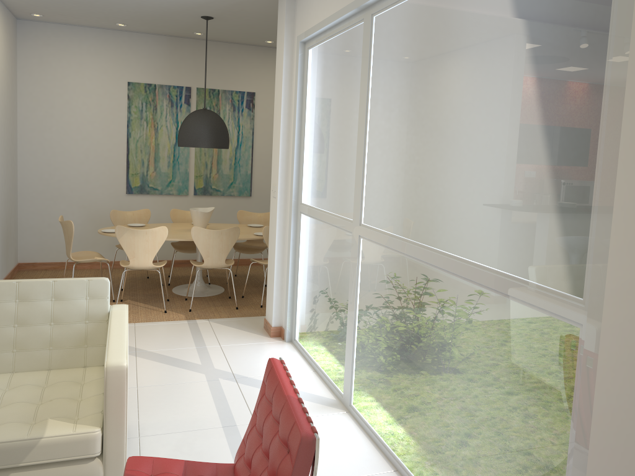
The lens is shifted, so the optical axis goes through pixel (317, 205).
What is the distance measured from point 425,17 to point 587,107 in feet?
4.08

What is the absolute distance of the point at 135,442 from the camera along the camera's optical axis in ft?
10.4

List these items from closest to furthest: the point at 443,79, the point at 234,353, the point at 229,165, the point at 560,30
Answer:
1. the point at 560,30
2. the point at 443,79
3. the point at 234,353
4. the point at 229,165

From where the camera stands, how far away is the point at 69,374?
299 cm

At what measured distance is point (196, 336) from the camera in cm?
499

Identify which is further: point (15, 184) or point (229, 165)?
point (229, 165)

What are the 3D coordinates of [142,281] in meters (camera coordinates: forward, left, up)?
(6.92, 2.21, -0.95)

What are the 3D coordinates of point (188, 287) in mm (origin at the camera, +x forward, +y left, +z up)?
(6130, 1437, -919)

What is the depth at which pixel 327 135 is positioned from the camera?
4184 mm

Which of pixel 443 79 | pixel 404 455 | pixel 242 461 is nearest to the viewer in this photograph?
pixel 242 461

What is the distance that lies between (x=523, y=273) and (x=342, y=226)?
184 centimetres

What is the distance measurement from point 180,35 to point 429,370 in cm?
608

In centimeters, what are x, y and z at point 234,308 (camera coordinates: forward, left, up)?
(594, 90, -111)

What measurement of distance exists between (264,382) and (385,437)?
3.82 ft

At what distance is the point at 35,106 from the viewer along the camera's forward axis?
701 cm

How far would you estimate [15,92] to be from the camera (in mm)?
6798

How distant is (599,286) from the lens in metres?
1.69

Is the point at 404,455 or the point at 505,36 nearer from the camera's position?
the point at 505,36

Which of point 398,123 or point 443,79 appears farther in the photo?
point 398,123

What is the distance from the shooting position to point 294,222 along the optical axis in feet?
15.9

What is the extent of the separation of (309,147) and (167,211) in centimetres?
373

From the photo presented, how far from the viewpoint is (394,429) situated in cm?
309

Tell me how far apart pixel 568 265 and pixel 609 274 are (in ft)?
0.79
